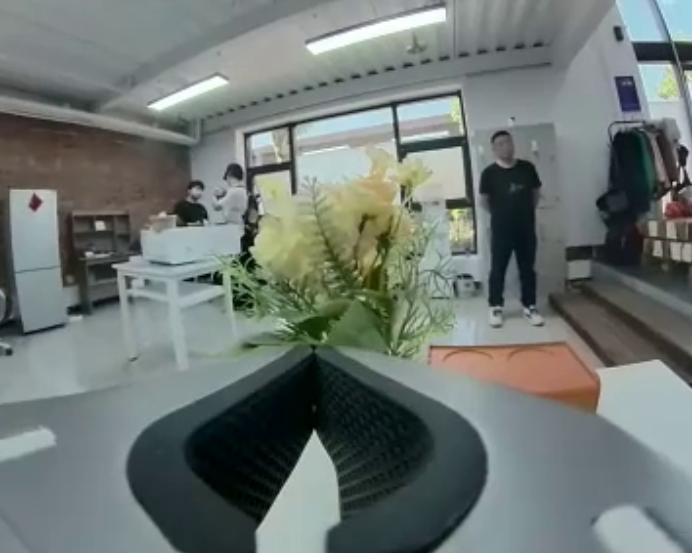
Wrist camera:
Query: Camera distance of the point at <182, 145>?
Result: Roughly 14.1 ft
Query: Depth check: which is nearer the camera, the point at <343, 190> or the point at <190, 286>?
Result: The point at <343, 190>
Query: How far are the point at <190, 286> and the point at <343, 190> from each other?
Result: Roughly 7.4 ft
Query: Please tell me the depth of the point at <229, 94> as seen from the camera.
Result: Roughly 11.1 ft
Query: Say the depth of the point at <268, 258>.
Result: Roughly 0.6 ft
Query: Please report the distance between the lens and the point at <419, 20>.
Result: Roughly 5.4 ft
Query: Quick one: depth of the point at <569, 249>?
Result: Roughly 10.0 ft
